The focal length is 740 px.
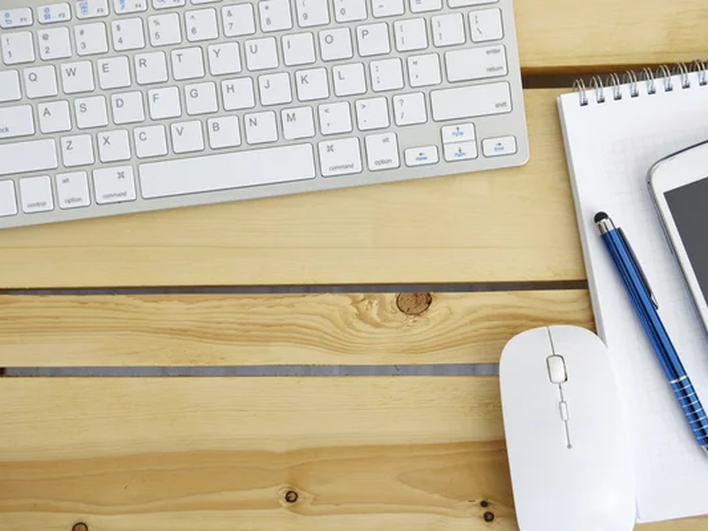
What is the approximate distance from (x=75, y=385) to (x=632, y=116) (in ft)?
1.60

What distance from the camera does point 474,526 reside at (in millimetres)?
569

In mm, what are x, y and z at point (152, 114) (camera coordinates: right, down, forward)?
(-154, -115, 563)

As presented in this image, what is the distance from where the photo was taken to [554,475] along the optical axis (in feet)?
1.71

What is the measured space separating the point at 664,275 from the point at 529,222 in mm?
112

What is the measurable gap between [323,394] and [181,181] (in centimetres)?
20

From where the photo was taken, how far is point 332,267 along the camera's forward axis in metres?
0.59

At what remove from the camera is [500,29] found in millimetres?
568

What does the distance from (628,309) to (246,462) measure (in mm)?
319

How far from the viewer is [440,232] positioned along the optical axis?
0.59m

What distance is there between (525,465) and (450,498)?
7 cm

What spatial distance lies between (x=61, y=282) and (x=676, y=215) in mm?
477

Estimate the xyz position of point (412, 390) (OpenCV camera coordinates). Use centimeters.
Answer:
(5, 10, 58)

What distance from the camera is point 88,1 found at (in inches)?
22.2

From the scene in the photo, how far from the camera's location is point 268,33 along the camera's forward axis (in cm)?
57

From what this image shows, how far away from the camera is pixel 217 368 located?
59 centimetres

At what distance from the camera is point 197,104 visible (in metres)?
0.56

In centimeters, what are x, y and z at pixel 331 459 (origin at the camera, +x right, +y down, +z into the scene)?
(-2, 15, 58)
